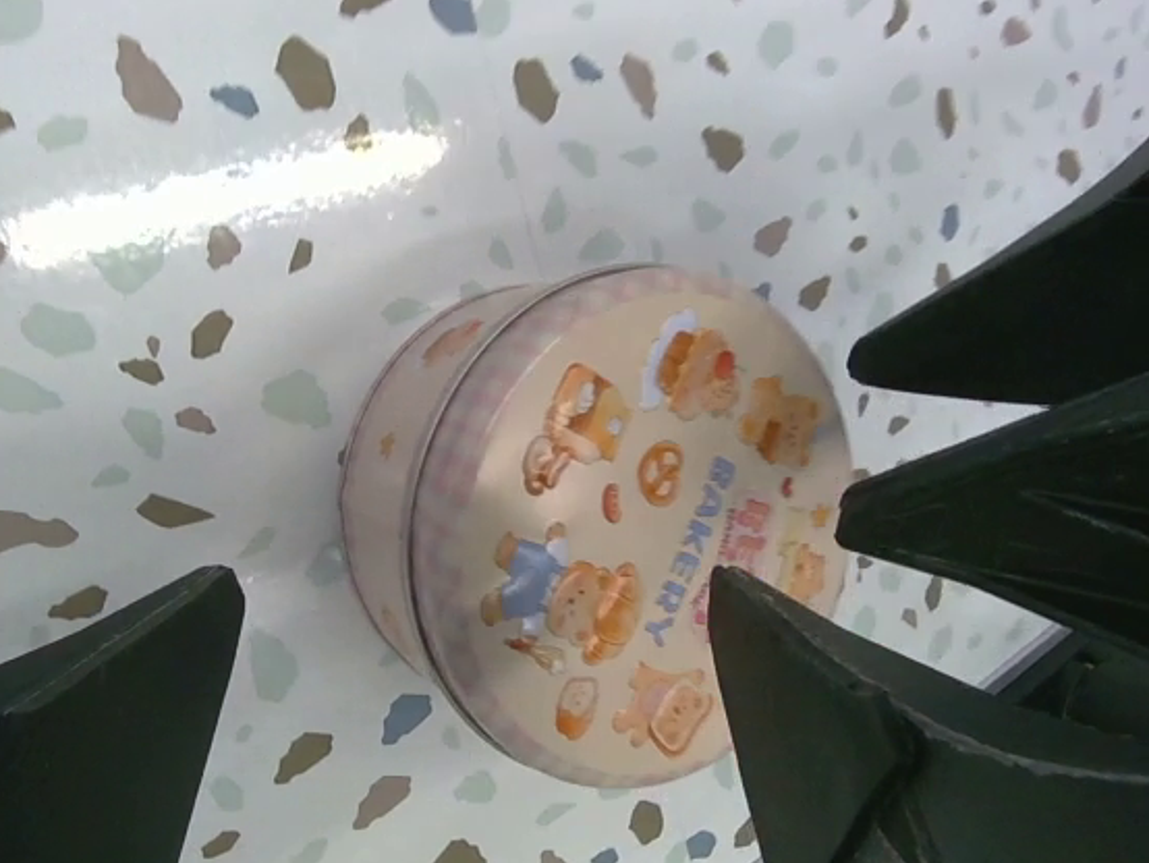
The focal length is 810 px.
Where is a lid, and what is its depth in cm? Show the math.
Location: (641, 434)
Edges: (476, 720), (779, 318)
Size in pixels = sqrt((779 - 476)**2 + (720 - 318)**2) = 503 px
Actual size ~ 12.6 cm
Distance = focal length * actual size / size in pixels = 810 * 12.6 / 503 = 20.3 cm
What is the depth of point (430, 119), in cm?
23.3
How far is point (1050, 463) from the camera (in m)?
0.147
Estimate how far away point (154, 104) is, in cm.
19.9
